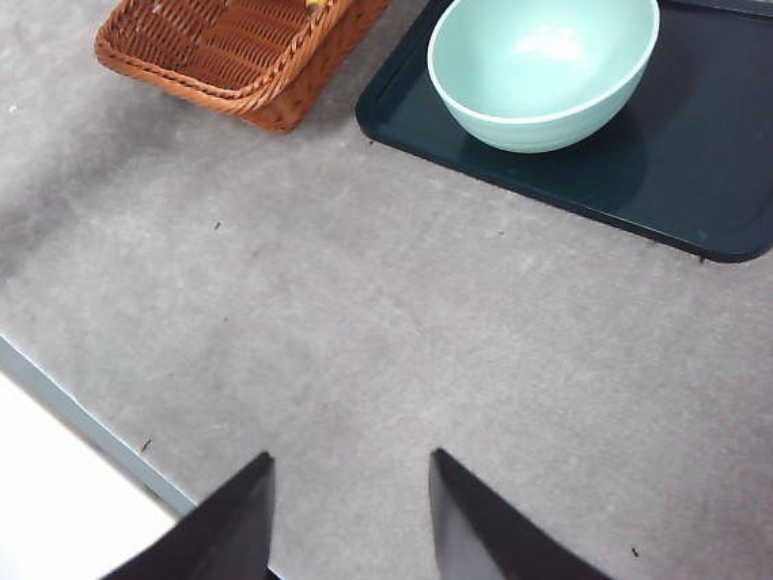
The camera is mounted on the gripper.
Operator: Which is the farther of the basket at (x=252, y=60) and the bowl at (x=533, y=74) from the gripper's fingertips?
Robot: the basket
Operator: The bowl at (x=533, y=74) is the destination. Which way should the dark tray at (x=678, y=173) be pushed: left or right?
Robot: left
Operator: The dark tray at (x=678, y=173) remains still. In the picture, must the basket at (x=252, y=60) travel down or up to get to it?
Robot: down
